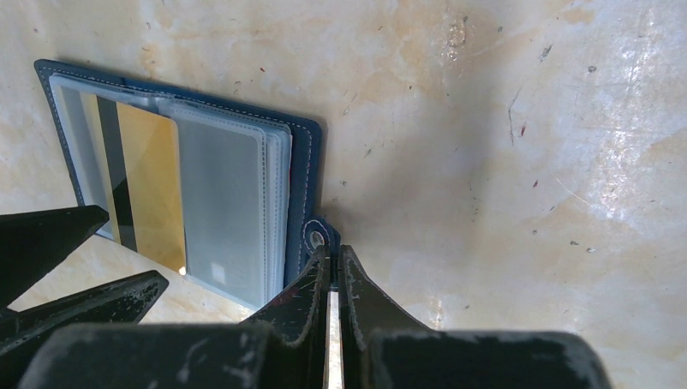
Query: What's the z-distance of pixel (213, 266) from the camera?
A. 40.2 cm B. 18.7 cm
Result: B
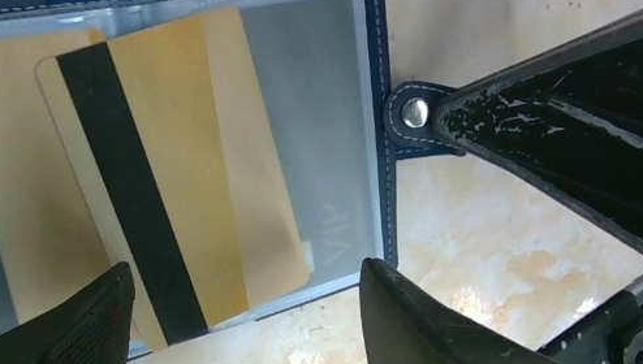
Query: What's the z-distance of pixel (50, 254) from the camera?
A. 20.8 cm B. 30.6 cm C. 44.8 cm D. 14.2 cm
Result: D
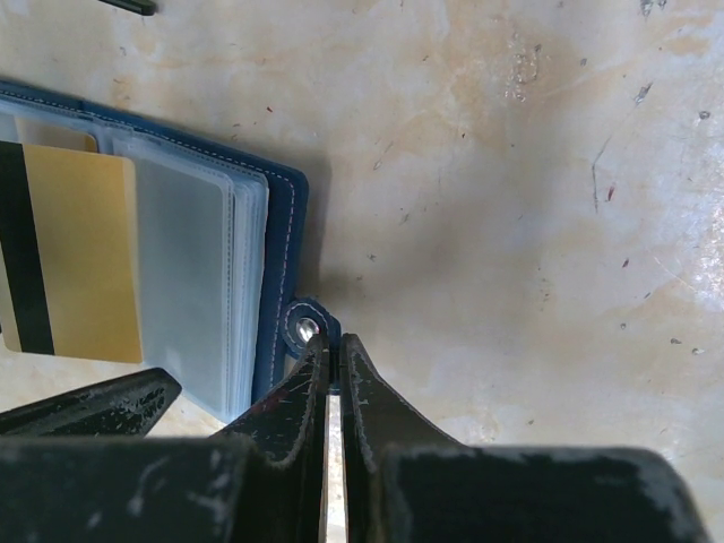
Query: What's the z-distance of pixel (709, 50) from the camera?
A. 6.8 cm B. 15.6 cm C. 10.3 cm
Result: C
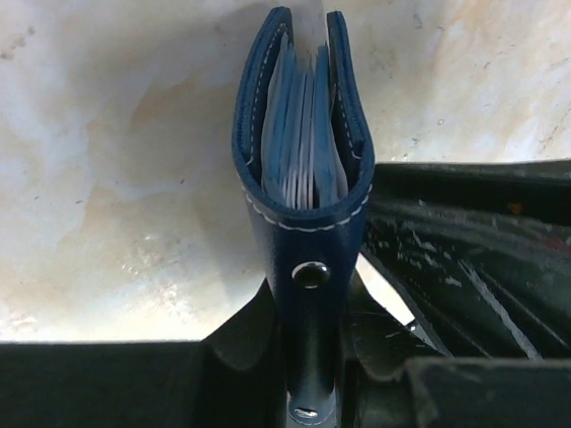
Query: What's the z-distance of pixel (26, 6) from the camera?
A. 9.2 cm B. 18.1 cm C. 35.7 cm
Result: A
